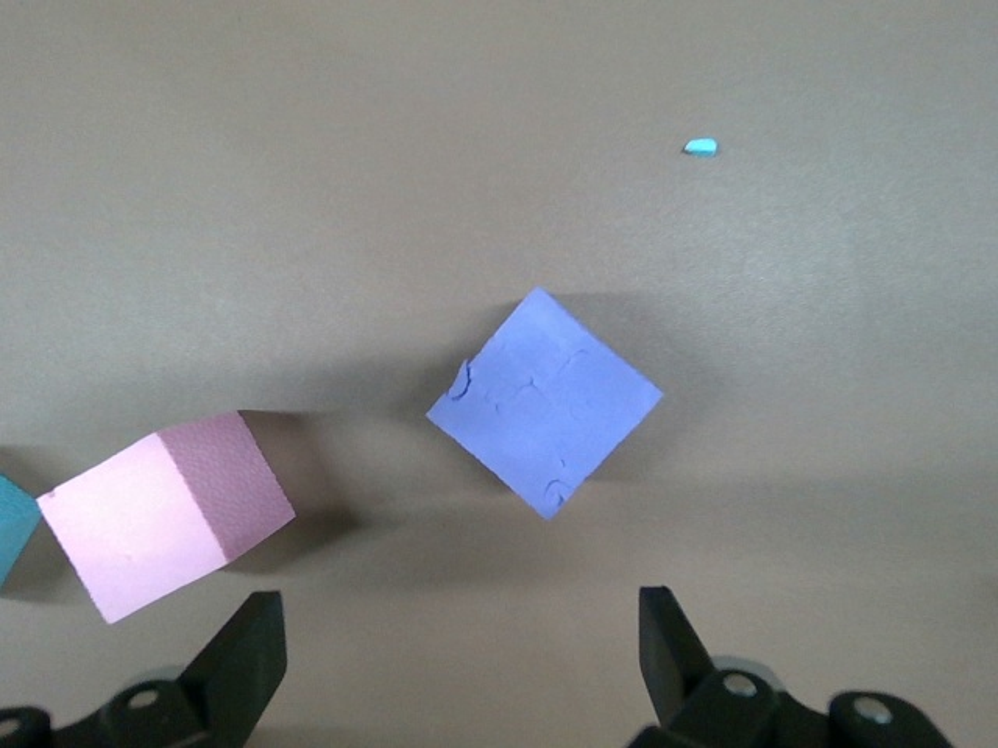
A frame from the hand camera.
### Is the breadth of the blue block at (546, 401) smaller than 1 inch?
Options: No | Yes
No

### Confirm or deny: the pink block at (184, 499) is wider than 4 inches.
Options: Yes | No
No

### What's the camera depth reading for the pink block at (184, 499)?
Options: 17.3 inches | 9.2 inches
9.2 inches

